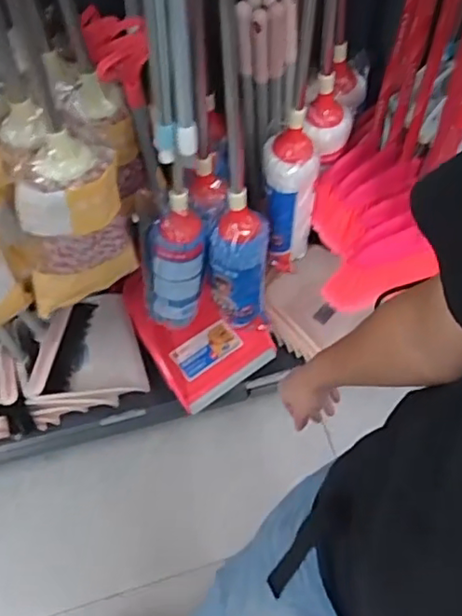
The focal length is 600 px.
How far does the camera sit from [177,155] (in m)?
0.885

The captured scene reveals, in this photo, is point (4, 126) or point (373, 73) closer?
point (4, 126)

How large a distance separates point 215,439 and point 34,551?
50.0cm

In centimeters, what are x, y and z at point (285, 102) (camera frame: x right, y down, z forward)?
(9.7, -36.6, 103.5)

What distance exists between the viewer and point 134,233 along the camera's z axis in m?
1.190

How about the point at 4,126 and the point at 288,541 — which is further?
the point at 4,126

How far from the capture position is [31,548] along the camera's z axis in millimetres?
1525

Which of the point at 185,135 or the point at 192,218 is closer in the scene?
the point at 185,135

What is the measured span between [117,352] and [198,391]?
0.226m

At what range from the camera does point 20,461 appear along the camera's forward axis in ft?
4.955

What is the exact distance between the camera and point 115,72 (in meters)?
0.864

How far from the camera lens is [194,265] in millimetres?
1127

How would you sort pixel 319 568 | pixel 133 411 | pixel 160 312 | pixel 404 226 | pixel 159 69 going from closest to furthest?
pixel 319 568 < pixel 159 69 < pixel 404 226 < pixel 160 312 < pixel 133 411

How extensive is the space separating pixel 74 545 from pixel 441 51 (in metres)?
1.391

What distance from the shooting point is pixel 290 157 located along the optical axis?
1.021m

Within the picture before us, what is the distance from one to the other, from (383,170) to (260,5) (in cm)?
39.3

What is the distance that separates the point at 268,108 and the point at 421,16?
0.292 metres

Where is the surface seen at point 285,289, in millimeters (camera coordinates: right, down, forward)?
(155, -55, 1685)

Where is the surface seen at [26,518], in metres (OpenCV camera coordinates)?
(-0.492, 0.504, 1.530)

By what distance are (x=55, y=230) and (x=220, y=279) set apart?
0.342 metres

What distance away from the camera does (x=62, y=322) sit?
4.397 ft

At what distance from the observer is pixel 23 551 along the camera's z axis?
1.518 metres

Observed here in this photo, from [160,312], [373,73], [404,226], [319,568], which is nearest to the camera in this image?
[319,568]
